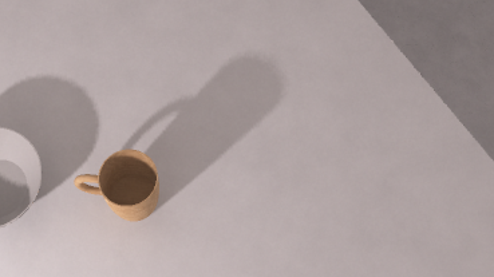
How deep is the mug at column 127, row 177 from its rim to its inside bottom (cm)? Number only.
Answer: 8
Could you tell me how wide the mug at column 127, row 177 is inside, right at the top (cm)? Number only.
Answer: 7
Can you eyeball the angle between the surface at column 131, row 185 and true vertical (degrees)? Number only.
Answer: 90
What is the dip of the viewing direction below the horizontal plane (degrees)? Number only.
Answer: 69
